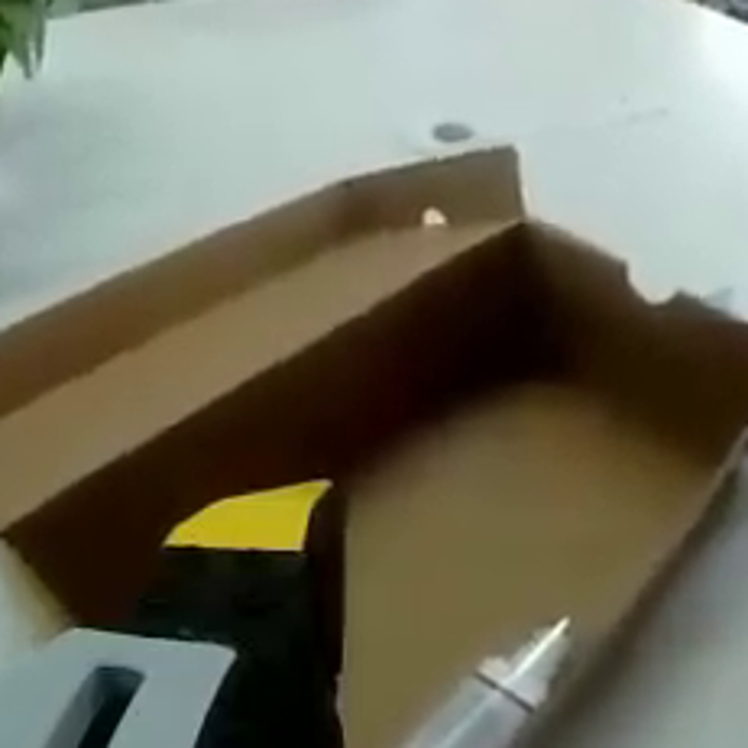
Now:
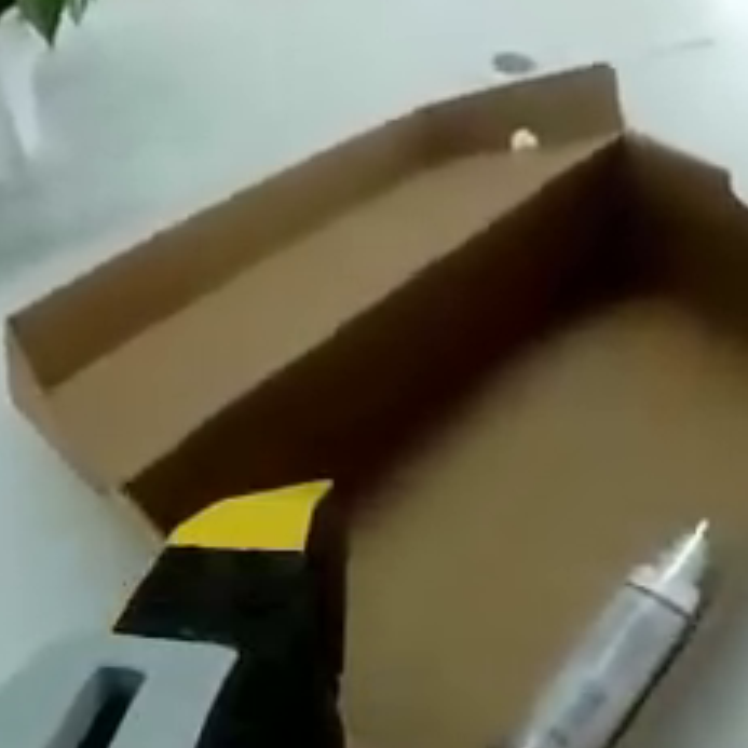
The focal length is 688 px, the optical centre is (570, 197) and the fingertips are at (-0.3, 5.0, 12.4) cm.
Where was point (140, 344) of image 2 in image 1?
[58, 396]
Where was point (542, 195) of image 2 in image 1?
[433, 279]
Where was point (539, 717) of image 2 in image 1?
out of view
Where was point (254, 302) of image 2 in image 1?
[164, 365]
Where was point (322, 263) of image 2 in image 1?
[229, 331]
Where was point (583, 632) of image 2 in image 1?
[426, 718]
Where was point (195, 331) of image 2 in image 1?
[108, 389]
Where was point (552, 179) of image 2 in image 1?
[444, 263]
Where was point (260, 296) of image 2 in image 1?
[171, 359]
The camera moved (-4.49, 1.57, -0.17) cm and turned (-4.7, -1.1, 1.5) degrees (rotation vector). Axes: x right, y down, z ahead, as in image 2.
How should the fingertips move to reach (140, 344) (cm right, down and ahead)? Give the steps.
In image 1: (58, 396)
Lens distortion: too large to triangulate
Depth ≈ 28.4 cm
Right of the camera ≈ -21.1 cm
Down from the camera ≈ 7.2 cm
Offset = (right, down, depth) - fingertips = (-21.1, 7.2, 28.4) - (-0.3, 5.0, 12.4) = (-20.8, 2.2, 16.0) cm
Would the fingertips close on that exact spot? no
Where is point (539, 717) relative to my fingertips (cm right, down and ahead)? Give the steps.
In image 1: out of view, so can't triangulate
Depth ≈ 17.0 cm
Right of the camera ≈ -1.0 cm
Down from the camera ≈ 16.3 cm
Offset = (right, down, depth) - fingertips = (-1.0, 16.3, 17.0) - (-0.3, 5.0, 12.4) = (-0.7, 11.3, 4.6) cm
Would the fingertips close on that exact spot? no
